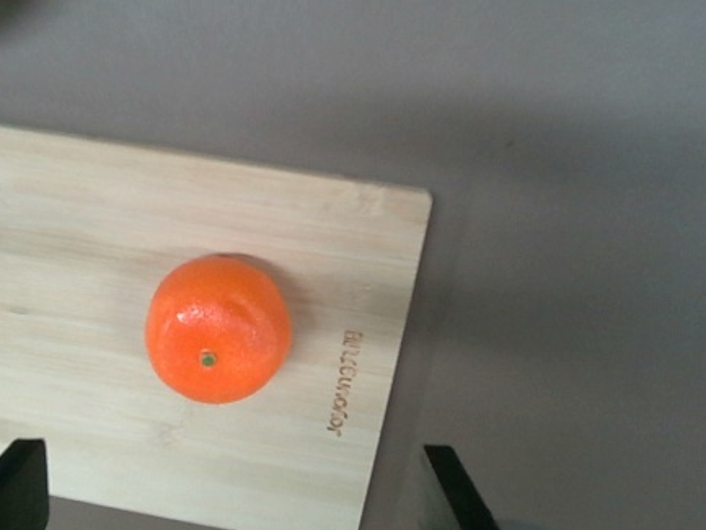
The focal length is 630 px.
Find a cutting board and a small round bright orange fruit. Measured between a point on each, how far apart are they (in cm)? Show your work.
Cutting board: pixel (75, 224), depth ~ 35.4 cm
Small round bright orange fruit: pixel (216, 322), depth ~ 30.7 cm
Offset in the image plane ~ 9.6 cm
Depth offset = 35.4 - 30.7 = 4.7 cm
Straight-line distance = sqrt(offset in the image plane**2 + depth offset**2) = sqrt(9.6**2 + 4.7**2) = 10.7 cm
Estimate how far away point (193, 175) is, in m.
0.34
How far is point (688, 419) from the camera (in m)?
0.37
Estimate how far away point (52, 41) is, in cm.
33.6
